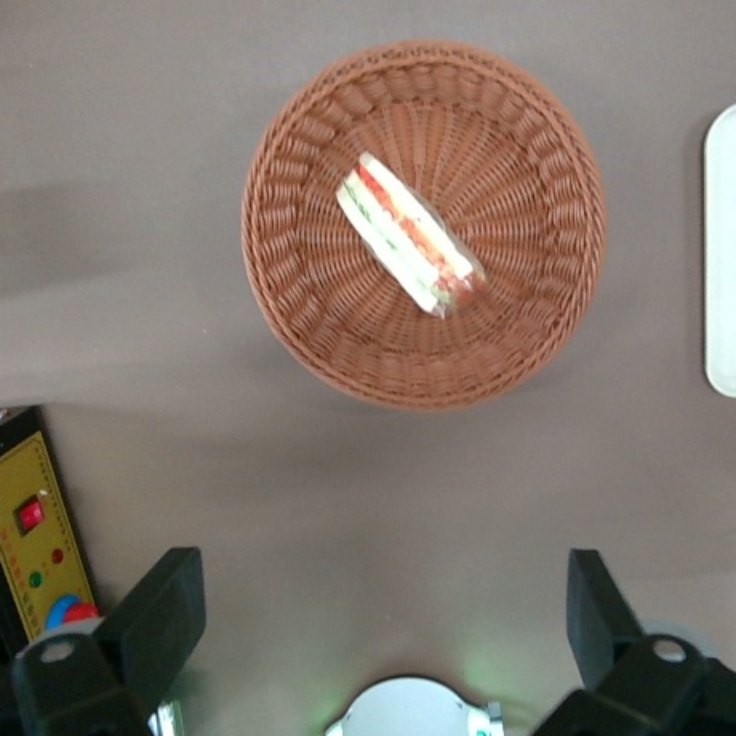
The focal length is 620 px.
Which one is the better candidate to cover up the other by being placed over it, the sandwich or the basket at (298, 311)? -> the basket
If a report wrongly lists one of the sandwich or the basket at (298, 311) as the larger, which one does it list? -> the sandwich
